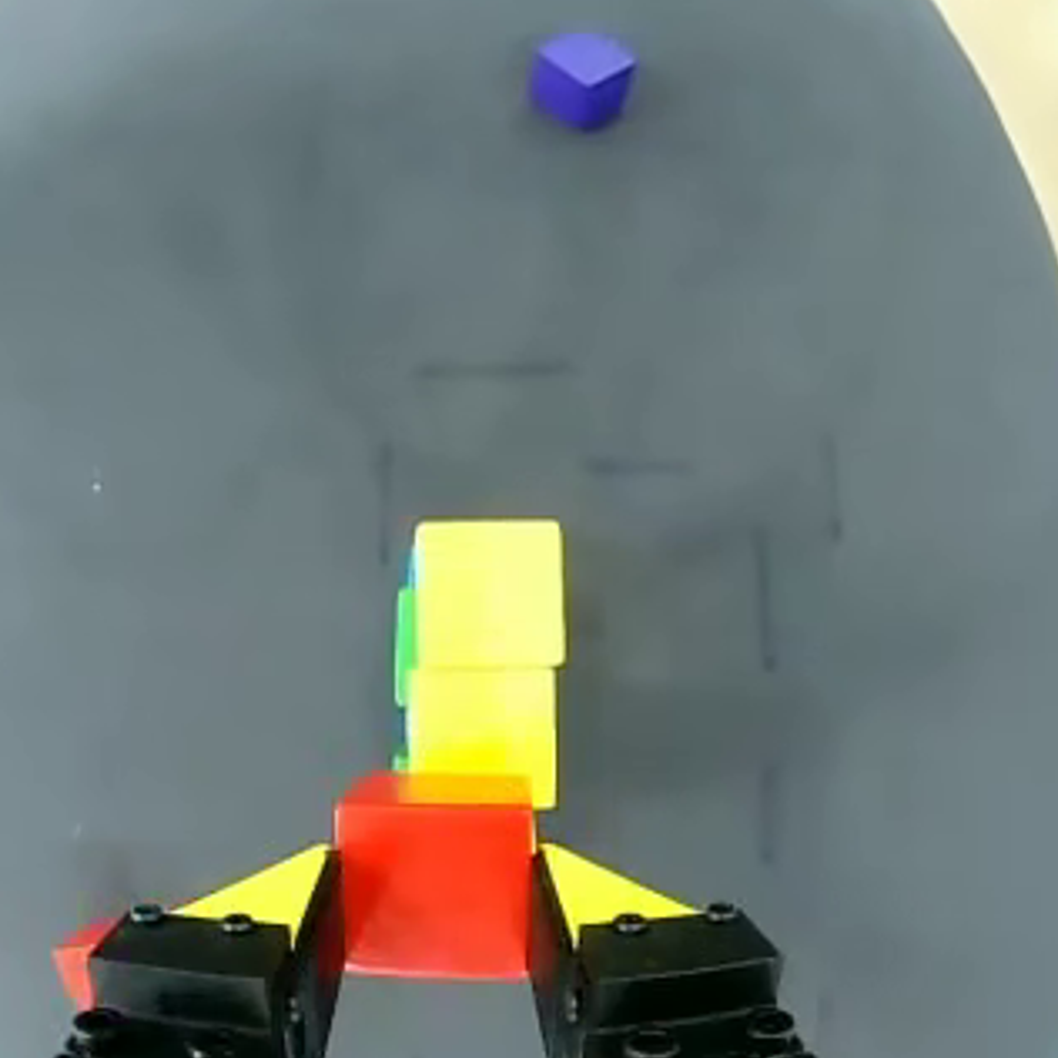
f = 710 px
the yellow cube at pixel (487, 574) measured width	2.9 centimeters
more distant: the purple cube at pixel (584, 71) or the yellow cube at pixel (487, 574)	the purple cube
